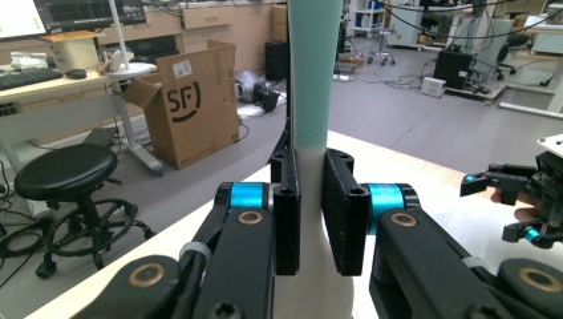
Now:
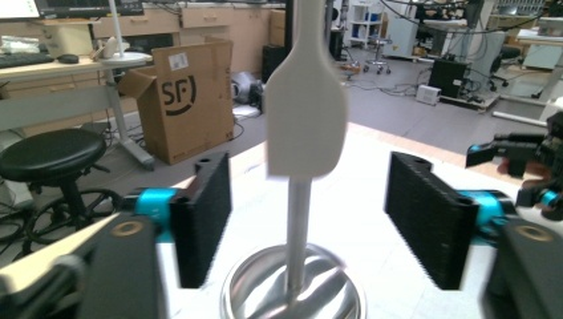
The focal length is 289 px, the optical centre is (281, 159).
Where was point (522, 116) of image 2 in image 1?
[529, 106]
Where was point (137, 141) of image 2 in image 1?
[145, 146]
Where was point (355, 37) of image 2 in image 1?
[358, 27]
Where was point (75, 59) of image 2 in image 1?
[82, 73]
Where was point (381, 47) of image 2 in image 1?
[385, 36]
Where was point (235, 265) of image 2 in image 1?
hidden
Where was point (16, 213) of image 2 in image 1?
[35, 223]
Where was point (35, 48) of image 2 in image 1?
[43, 63]
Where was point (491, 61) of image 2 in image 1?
[498, 51]
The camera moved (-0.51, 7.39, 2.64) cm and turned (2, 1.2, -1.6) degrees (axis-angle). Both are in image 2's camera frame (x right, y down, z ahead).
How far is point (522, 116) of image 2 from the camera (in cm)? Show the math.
Same point in image 1: (529, 106)
Lens distortion: small
Corrected for the turn = (529, 106) rotated by (-2, -1.2, 1.6) degrees = (519, 124)
Disparity in y = 124 - 116 = 8 px, too small to triangulate
Estimated depth ≈ 283.7 cm
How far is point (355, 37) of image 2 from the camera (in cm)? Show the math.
Same point in image 1: (358, 27)
Lens distortion: small
Corrected for the turn = (358, 27) rotated by (-2, -1.2, 1.6) degrees = (354, 42)
Disparity in y = 42 - 37 = 5 px, too small to triangulate
Estimated depth ≈ 513.8 cm
